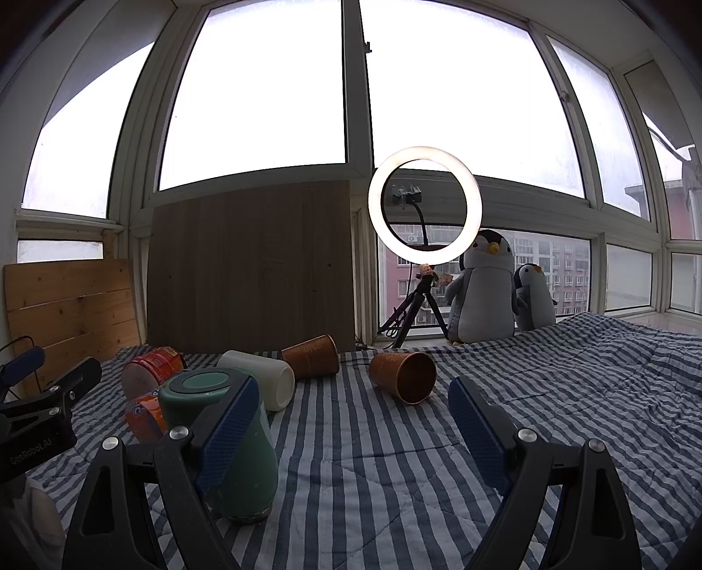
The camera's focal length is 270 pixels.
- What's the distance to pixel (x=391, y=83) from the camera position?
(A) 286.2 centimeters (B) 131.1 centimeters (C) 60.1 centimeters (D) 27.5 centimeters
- C
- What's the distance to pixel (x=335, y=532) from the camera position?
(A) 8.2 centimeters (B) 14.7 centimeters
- B
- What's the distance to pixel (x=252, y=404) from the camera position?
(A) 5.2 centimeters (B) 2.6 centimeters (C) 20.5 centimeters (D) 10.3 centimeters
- D
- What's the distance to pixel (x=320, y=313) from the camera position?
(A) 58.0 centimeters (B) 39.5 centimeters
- A
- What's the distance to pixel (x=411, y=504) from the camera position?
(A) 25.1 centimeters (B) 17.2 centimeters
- B
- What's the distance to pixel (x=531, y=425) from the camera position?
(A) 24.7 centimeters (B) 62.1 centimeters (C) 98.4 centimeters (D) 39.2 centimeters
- A
